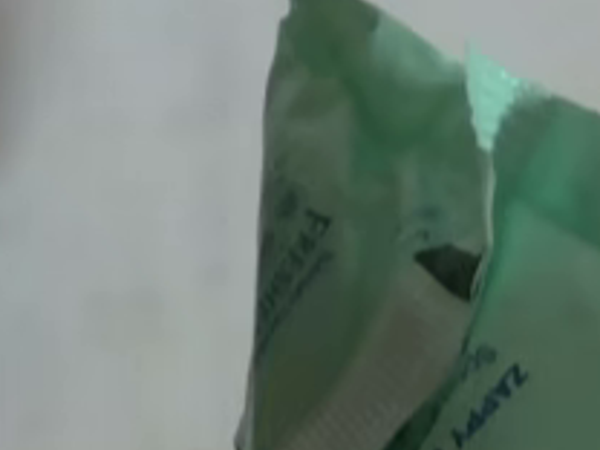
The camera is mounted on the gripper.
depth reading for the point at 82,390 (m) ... 0.274
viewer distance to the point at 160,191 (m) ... 0.236
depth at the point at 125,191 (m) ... 0.238
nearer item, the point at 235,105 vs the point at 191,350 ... point at 235,105
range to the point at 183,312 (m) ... 0.254
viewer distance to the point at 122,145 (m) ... 0.231
